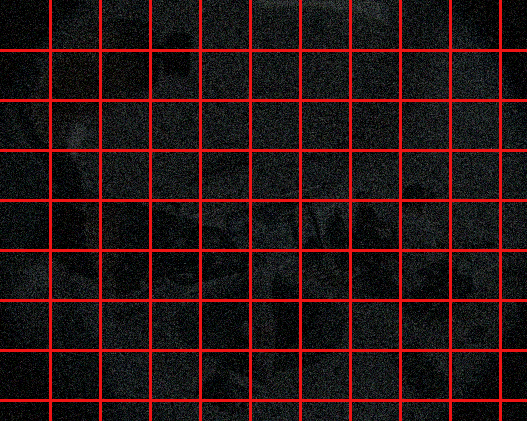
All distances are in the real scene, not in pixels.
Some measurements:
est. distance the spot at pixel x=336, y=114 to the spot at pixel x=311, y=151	1.01 metres
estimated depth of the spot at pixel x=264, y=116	1.65 metres
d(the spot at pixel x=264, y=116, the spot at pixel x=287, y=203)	3.08 metres
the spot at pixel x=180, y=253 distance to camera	0.35 metres
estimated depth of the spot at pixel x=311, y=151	2.61 metres
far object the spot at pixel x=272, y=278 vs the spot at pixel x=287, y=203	the spot at pixel x=287, y=203
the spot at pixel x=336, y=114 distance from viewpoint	1.65 metres
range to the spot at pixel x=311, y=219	4.10 metres
